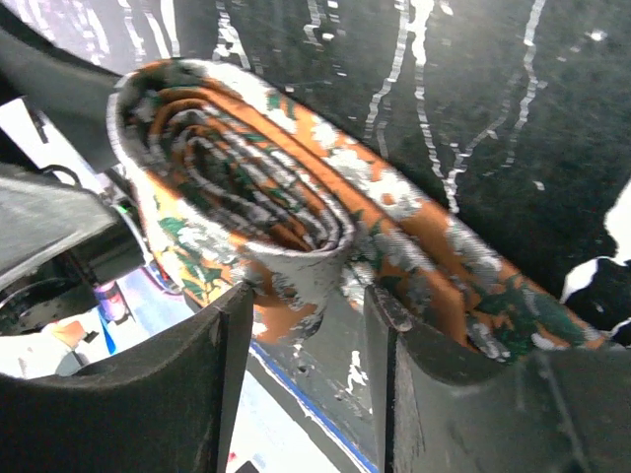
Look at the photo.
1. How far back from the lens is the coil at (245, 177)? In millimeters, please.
167 mm
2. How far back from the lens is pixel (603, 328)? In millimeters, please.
104 mm
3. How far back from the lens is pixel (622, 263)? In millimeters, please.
94 mm
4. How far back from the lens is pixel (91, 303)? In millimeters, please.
374 mm
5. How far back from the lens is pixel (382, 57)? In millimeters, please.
117 mm
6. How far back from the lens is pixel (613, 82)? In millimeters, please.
79 mm
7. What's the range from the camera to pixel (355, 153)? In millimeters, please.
138 mm
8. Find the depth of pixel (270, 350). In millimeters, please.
320 mm
